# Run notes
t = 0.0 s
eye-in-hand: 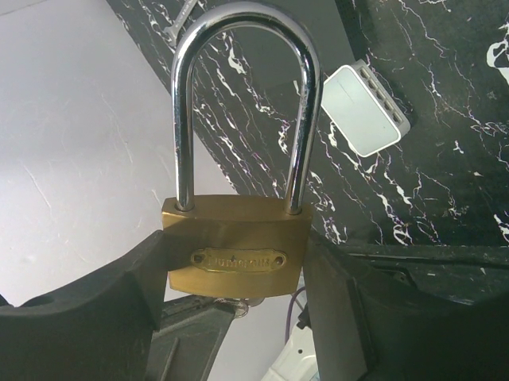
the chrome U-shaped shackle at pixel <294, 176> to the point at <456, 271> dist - 441 millimeters
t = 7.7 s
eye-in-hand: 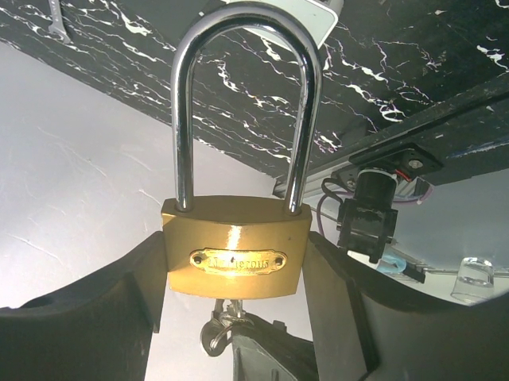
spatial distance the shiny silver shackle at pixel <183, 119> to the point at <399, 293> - 81 millimeters
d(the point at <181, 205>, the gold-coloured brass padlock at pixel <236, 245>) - 26 millimeters
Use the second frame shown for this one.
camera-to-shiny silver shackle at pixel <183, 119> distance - 113 millimeters
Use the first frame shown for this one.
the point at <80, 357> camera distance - 63 millimeters
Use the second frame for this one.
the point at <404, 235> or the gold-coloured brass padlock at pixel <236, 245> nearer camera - the gold-coloured brass padlock at pixel <236, 245>
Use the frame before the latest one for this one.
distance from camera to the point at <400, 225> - 486 millimeters
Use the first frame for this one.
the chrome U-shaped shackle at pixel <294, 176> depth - 125 millimeters
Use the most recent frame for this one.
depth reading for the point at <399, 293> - 79 millimeters
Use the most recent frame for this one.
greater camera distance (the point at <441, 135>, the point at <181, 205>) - the point at <441, 135>
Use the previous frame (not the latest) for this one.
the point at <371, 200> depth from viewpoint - 500 millimeters
